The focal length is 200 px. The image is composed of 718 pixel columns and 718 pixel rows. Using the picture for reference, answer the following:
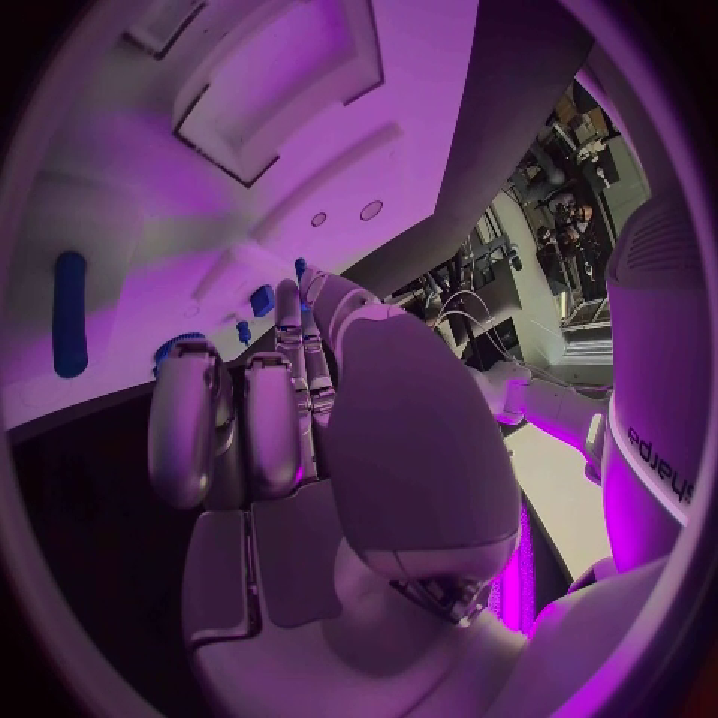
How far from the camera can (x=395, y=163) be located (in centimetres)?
12.0

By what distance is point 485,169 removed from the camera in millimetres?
176

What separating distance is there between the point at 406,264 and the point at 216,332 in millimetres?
376

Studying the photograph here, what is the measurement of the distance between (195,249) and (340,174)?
0.322 ft

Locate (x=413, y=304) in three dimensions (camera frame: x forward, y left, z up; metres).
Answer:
(1.759, -0.544, 0.394)

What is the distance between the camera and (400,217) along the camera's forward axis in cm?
20.5

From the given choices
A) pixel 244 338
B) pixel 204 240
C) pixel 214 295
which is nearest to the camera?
pixel 204 240

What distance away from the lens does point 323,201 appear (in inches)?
4.74

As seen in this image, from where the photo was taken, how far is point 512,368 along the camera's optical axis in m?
0.383

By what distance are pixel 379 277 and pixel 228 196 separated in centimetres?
35.0

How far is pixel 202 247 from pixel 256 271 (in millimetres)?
55

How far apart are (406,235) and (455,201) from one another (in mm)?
86

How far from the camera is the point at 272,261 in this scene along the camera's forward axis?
0.153 m

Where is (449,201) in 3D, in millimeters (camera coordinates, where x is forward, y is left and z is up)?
(227, -132, 174)

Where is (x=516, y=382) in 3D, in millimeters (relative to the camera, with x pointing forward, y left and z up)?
(367, -370, -43)

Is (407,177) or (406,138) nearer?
(406,138)

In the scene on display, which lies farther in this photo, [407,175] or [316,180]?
[407,175]

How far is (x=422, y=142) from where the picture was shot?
11.1 centimetres

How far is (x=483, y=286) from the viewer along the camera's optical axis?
1.241 meters

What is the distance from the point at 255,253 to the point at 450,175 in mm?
209

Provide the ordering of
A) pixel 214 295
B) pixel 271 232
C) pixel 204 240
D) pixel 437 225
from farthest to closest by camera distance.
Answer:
pixel 437 225 > pixel 214 295 > pixel 271 232 > pixel 204 240

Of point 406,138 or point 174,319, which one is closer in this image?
point 406,138

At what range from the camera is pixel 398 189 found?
0.153 metres
